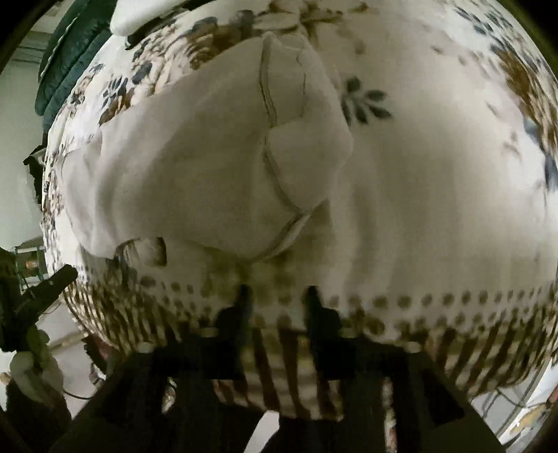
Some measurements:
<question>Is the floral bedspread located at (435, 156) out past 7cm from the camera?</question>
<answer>Yes.</answer>
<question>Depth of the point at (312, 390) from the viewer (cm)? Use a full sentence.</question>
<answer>Looking through the camera, the point at (312, 390) is about 17.6cm away.</answer>
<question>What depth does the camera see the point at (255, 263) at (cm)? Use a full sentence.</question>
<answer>The point at (255, 263) has a depth from the camera of 17.7cm.</answer>
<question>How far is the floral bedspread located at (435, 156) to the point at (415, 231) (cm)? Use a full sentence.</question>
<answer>The segment joining the floral bedspread located at (435, 156) and the point at (415, 231) has a length of 6.2cm.</answer>
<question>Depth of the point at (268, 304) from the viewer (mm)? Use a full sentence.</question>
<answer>In camera coordinates, the point at (268, 304) has a depth of 179mm.</answer>
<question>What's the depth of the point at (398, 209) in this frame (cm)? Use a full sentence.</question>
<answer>From the viewpoint of this photo, the point at (398, 209) is 13.9cm away.</answer>
